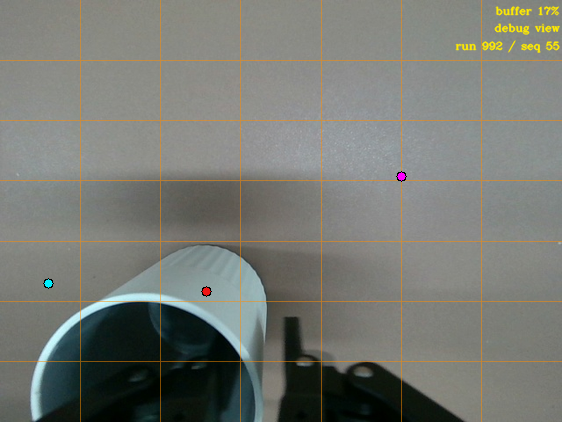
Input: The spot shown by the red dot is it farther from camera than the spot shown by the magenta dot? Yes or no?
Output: no
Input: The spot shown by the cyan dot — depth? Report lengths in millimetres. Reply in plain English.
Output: The photo places the spot shown by the cyan dot at a depth of 217 millimetres.
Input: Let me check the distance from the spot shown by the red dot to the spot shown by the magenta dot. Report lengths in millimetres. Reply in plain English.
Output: Straight-line distance, the spot shown by the red dot to the spot shown by the magenta dot: 135 millimetres.
